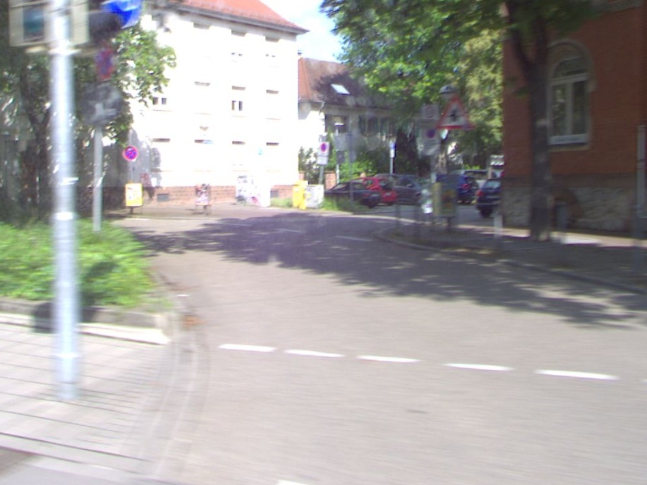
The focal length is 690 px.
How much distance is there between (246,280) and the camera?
10601mm

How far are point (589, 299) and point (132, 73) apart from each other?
890 inches

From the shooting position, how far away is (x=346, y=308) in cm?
839

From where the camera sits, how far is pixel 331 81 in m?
54.7

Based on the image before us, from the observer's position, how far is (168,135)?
35.4 meters

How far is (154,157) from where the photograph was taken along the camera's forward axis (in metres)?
35.0

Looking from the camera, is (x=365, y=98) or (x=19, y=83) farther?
(x=365, y=98)

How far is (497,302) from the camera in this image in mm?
8767

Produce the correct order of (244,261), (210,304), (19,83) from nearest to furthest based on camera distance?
(210,304) → (244,261) → (19,83)

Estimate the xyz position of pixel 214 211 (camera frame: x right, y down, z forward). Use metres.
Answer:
(-4.87, -1.31, 30.48)

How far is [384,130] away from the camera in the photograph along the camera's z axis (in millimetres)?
56080

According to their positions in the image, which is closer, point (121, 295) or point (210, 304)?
point (121, 295)

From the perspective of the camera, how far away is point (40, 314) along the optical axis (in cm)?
726

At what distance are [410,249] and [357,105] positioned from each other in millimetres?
39075

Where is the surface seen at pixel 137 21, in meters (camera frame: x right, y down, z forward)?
(-1.52, -1.74, 5.44)

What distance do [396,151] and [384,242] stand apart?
36.5m

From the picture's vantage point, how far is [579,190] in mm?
18287

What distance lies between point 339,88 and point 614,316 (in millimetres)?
49146

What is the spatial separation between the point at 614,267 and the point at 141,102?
2314 centimetres

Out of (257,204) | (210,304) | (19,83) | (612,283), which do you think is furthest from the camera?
(257,204)

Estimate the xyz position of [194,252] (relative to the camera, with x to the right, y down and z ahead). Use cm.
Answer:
(-276, 20, 1455)

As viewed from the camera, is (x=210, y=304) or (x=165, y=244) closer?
(x=210, y=304)

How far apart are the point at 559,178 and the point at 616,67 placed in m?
3.05
